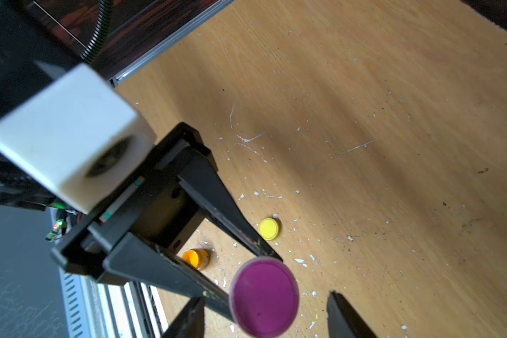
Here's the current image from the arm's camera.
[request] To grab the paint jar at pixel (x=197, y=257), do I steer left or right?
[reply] left
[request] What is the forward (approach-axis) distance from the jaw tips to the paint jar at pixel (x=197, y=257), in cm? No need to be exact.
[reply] 20 cm
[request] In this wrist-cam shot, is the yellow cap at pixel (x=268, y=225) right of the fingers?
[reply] yes
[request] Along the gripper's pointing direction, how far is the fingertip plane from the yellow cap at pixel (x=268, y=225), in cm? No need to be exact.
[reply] 22 cm
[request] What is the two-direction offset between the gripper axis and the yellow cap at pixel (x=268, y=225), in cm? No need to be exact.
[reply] 1 cm to the right; 13 cm down
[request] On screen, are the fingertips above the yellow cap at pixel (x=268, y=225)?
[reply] no
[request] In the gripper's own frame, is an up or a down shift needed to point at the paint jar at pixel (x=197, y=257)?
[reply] down
